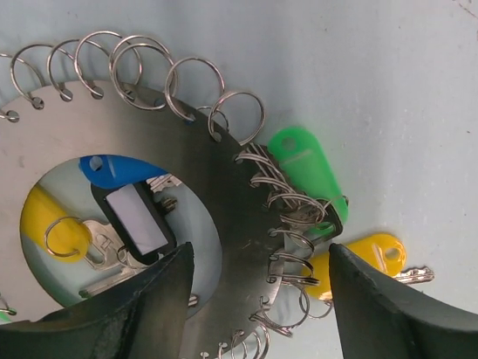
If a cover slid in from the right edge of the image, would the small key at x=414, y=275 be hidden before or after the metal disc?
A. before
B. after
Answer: A
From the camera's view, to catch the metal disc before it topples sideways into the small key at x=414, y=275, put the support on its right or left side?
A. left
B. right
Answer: B
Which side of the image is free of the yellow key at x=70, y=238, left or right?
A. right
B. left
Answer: A
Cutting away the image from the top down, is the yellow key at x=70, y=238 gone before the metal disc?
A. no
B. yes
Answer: A
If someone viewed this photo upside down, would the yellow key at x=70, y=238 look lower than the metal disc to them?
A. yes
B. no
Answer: B
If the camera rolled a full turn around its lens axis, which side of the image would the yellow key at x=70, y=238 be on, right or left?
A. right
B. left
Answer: B
